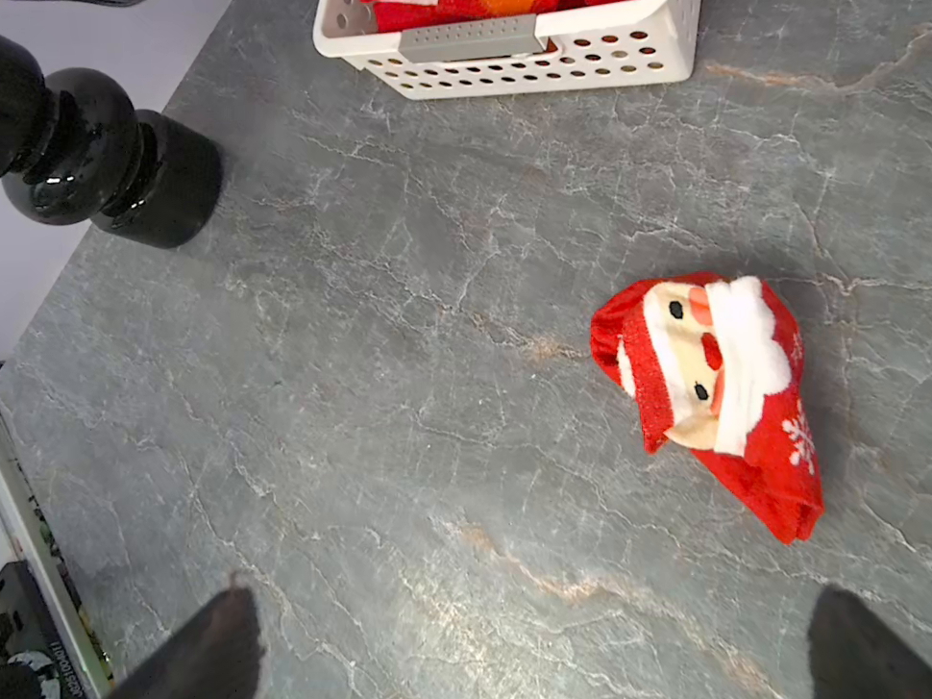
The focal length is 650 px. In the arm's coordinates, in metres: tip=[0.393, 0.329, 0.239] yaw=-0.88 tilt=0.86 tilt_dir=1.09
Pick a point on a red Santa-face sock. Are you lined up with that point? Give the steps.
Red Santa-face sock: at (698, 339)
Where the gripper would land if lowered straight down: (732, 537)
Error right in the picture ~ -0.003 m
Error up in the picture ~ 0.078 m
Picture right, in the arm's axes = (cos(yaw), sin(yaw)) = (cos(-0.88), sin(-0.88)) = (0.637, -0.771)
Picture up, in the arm's axes = (-sin(yaw), cos(yaw)) = (0.771, 0.637)
Move = error right * picture right + error up * picture up = -0.003 * (0.637, -0.771) + 0.078 * (0.771, 0.637) = (0.058, 0.052) m
New position = tip + move = (0.393, 0.329) + (0.058, 0.052) = (0.451, 0.381) m
Length of the move = sqrt(0.058**2 + 0.052**2) = 0.078 m
Lined up (within 0.02 m)? 0.078 >= 0.02, so no
